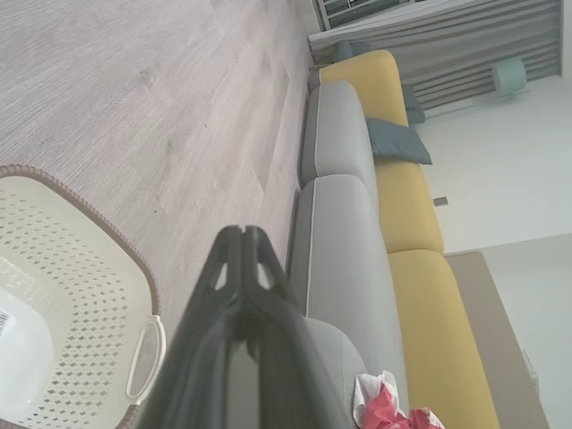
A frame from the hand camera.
Prompt: Estimate the camera's range to pixel <415, 276>. (in m) Answer in a sentence.
Response: The distance between the lens and pixel <415, 276> is 2.3 m.

Prompt: Guess how far pixel <456, 22> is from the lens. (in m) Answer in a sentence.
Response: The distance from the camera to pixel <456, 22> is 3.8 m.

Prompt: Could you estimate how far pixel <558, 253> is from the camera? (in m) Answer in a sentence.
Response: Seen from the camera, pixel <558, 253> lies at a depth of 2.8 m.

Prompt: Measure the straight-line distance from pixel <415, 276> to pixel <249, 189>. (in m) Tell me briefly.
Response: Straight-line distance, pixel <415, 276> to pixel <249, 189>: 1.2 m.

